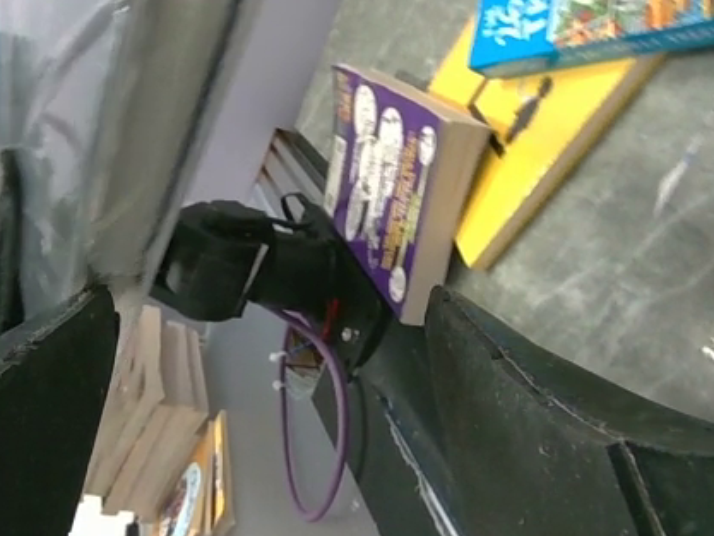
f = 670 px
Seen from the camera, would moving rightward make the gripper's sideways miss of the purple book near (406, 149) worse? no
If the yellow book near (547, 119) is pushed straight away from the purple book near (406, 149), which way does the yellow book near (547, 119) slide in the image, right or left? right
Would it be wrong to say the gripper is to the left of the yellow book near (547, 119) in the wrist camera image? no
